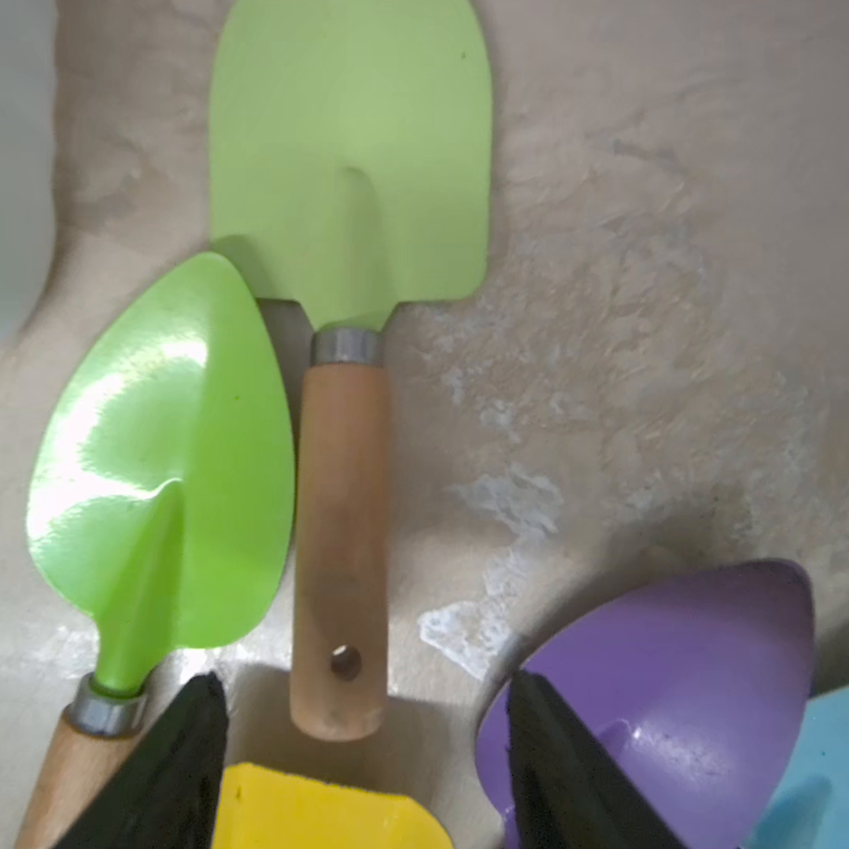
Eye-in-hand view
Query: Reading the objects left to right like words in a sentence, does the bright green trowel at 164,473 come before or after the pale green shovel at 349,146?
(A) after
(B) before
Result: (B)
Query: Tapping the yellow shovel at 319,832 on its left side as the camera sees it: will that move the yellow shovel at 319,832 away from the purple trowel at 672,677?
(A) no
(B) yes
Result: (A)
Query: If the pale green shovel at 349,146 were slid straight toward the purple trowel at 672,677, would it move left or right across the image?
(A) right
(B) left
Result: (A)
Query: Moving your eyes upward from the bottom of the picture, which do you hit first: the purple trowel at 672,677 or the pale green shovel at 349,146?
(A) the purple trowel
(B) the pale green shovel
Result: (A)
Query: Calling sorted(objects, key=lambda o: o.y) on pixel coordinates with y pointing down, which is first, the purple trowel at 672,677 or the yellow shovel at 319,832?
(A) the purple trowel
(B) the yellow shovel
Result: (A)
Query: If a robot misplaced the bright green trowel at 164,473 onto the yellow shovel at 319,832's location, which direction in the image fixes it, right or left?
(A) right
(B) left
Result: (B)
